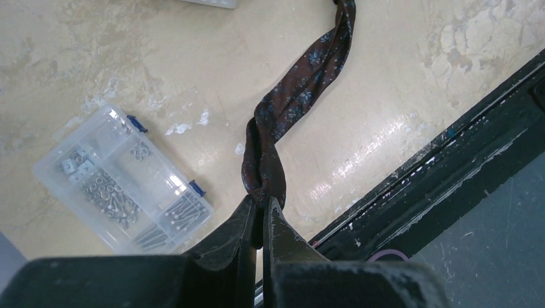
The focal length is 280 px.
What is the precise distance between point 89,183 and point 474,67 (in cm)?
62.1

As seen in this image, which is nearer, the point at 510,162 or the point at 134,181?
the point at 134,181

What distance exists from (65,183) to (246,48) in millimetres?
318

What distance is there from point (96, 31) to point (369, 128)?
42.6 centimetres

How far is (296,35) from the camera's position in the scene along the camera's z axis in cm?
41.6

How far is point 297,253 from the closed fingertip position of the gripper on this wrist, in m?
0.074

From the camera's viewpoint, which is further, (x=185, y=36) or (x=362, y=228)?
(x=362, y=228)

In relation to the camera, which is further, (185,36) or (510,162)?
(510,162)

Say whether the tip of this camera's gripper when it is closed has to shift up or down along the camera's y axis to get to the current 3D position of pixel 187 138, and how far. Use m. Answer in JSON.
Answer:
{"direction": "up", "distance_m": 0.049}

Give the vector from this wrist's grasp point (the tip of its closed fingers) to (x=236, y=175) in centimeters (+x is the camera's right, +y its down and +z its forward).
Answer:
(-5.2, 0.6, 27.1)

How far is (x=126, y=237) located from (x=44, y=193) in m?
0.132

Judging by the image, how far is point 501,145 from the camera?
457 millimetres

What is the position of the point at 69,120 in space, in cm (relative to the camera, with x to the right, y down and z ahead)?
(-29.4, -4.9, 38.9)

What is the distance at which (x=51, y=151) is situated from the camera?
0.389 m

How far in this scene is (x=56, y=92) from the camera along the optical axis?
38.5 cm

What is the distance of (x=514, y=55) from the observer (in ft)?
1.497

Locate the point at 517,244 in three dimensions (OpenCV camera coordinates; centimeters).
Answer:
(41.2, 15.3, 46.8)

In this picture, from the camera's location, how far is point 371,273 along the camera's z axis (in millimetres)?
32

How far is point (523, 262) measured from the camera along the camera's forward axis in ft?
1.545

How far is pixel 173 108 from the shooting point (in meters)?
0.404

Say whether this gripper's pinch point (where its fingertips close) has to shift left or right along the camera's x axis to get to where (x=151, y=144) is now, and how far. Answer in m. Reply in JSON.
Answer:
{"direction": "left", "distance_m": 0.162}

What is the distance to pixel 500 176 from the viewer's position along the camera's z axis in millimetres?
457

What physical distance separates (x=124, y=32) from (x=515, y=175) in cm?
65.5

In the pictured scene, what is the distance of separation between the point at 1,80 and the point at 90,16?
148mm

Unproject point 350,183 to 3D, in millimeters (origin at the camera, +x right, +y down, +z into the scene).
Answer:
(118, 46, 440)
